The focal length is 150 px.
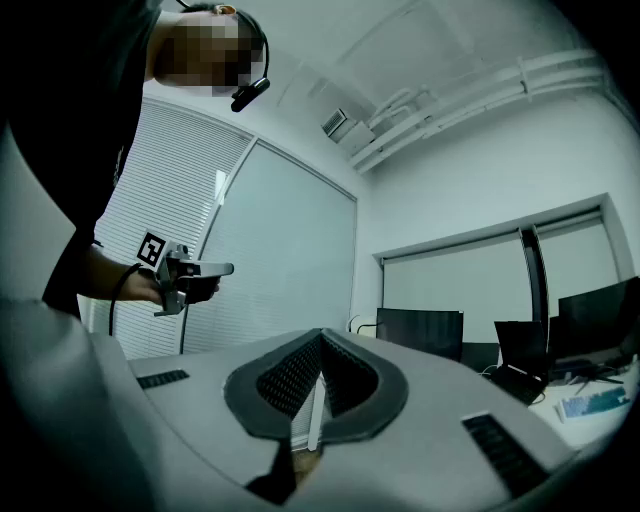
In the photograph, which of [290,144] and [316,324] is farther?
[290,144]

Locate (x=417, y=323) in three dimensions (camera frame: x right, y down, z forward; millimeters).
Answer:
(627, 461, 848)

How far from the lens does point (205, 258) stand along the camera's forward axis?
0.732 metres

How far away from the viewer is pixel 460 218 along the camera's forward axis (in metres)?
0.931

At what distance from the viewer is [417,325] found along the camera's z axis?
0.843 m

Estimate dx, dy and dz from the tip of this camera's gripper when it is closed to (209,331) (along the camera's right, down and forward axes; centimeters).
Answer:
(-60.8, 37.2, 55.2)

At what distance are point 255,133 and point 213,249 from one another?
100.1cm

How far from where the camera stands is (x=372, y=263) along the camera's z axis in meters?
1.568

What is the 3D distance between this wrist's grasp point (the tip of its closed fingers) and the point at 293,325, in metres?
0.964

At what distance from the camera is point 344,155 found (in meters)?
1.671

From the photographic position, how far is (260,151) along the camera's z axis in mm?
1039

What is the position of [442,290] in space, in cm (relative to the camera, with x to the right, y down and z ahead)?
(99.3, 30.5, 103.9)

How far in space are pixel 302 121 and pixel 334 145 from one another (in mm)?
468

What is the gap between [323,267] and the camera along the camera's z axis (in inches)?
46.81

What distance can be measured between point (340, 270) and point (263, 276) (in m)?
0.652

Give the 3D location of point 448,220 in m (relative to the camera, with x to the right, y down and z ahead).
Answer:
(1.031, -0.271, 1.011)

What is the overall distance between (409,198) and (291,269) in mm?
1349

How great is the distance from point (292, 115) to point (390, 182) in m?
1.370

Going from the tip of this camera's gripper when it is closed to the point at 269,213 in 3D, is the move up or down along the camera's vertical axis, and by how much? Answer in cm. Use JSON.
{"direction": "up", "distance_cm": 33.3}

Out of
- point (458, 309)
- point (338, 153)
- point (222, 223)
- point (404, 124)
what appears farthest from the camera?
point (338, 153)

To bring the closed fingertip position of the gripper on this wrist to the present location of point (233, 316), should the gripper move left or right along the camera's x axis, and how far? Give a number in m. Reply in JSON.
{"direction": "left", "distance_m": 0.498}

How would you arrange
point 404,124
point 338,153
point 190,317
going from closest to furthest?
point 190,317 → point 404,124 → point 338,153

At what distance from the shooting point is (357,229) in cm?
151.2

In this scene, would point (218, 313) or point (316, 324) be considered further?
point (316, 324)

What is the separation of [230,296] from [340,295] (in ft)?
2.729

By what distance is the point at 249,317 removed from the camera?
803 mm

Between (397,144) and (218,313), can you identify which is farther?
(397,144)
